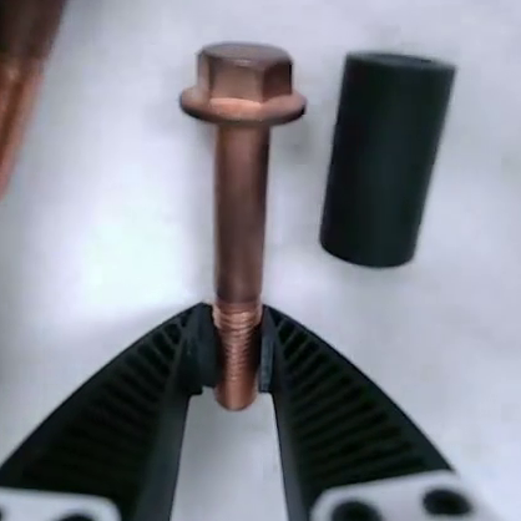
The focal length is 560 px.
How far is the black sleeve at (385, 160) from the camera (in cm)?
9.2
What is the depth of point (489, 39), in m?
0.099
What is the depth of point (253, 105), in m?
0.090
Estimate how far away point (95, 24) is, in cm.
9.7
